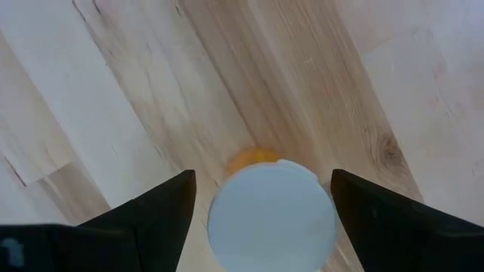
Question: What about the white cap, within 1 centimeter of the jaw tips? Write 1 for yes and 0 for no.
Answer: 0

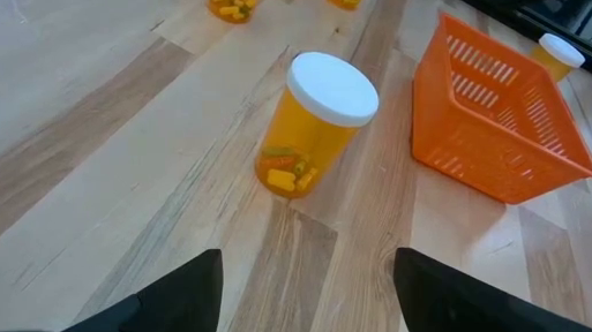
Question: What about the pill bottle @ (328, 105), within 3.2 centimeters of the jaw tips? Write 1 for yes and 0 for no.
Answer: 0

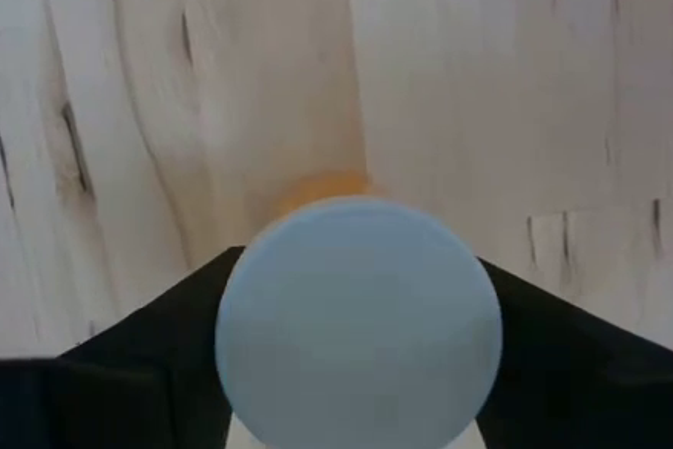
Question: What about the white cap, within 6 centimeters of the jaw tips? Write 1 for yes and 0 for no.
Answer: 1

